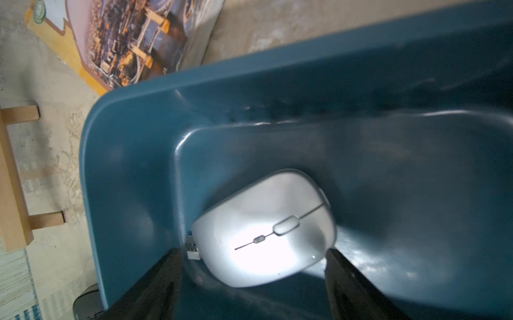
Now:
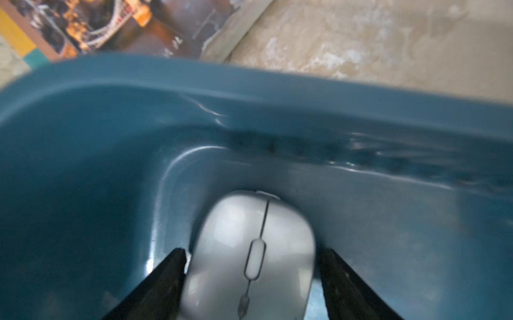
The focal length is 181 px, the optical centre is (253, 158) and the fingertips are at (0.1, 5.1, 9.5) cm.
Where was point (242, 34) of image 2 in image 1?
[203, 49]
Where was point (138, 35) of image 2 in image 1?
[148, 73]
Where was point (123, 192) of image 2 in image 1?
[156, 165]
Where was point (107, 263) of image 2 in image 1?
[156, 209]
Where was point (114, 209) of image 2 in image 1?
[153, 175]
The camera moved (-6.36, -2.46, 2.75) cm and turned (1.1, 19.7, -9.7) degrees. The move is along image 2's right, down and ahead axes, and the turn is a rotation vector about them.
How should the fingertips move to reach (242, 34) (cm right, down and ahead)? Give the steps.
Match in image 1: (203, 49)
Lens distortion: small
Corrected for the turn = (203, 49) rotated by (-1.1, -19.7, 9.7) degrees = (151, 24)
Parallax in x = 151 - 242 = -91 px
Pixels from centre = 151 - 253 = -102 px
Depth = (focal length × move right - pixels from centre × move ahead) / parallax = (181 × (-6.36) - (-102) × 2.75) / (-91) = (-1151.16 - (-280.5)) / (-91) = -870.66 / (-91) = 9.6 cm
Right of the camera ≈ -0.6 cm
Down from the camera ≈ -6.1 cm
Offset = (right, down, depth) - fingertips = (-0.6, -6.1, 9.6) - (0.1, 5.1, 9.5) = (-0.7, -11.2, 0.1) cm
If I closed now, would that point be between the fingertips? no
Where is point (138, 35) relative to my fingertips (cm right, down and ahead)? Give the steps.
Match in image 1: (148, 73)
Lens distortion: small
Corrected for the turn = (148, 73) rotated by (-1.1, -19.7, 9.7) degrees = (65, 24)
Parallax in x = 65 - 138 = -73 px
Pixels from centre = 65 - 253 = -188 px
Depth = (focal length × move right - pixels from centre × move ahead) / parallax = (181 × (-6.36) - (-188) × 2.75) / (-73) = (-1151.16 - (-517)) / (-73) = -634.16 / (-73) = 8.7 cm
Right of the camera ≈ -5.5 cm
Down from the camera ≈ -5.5 cm
Offset = (right, down, depth) - fingertips = (-5.5, -5.5, 8.7) - (0.1, 5.1, 9.5) = (-5.6, -10.6, -0.8) cm
If I closed now, would that point be between the fingertips? no
